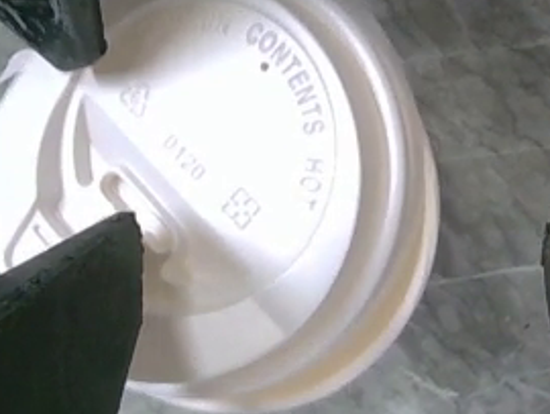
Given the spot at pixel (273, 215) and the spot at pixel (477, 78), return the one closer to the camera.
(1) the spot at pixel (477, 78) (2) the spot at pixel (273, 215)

(2) the spot at pixel (273, 215)

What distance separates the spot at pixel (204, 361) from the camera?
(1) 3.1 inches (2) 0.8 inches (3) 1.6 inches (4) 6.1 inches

(4) 6.1 inches

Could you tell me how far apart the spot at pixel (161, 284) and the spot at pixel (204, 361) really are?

0.7 inches.

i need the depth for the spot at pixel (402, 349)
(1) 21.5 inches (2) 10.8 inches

(2) 10.8 inches

